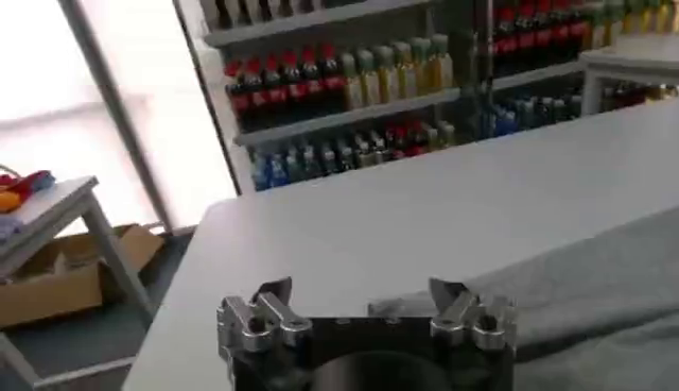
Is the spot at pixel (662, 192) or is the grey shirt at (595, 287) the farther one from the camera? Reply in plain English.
The spot at pixel (662, 192) is further.

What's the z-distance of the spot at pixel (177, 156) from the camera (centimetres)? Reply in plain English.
I'd estimate 191.6 cm.

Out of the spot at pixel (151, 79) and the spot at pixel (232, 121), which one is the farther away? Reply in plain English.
The spot at pixel (151, 79) is the farther one.

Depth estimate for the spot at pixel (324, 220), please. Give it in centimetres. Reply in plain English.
Estimated at 50.4 cm.

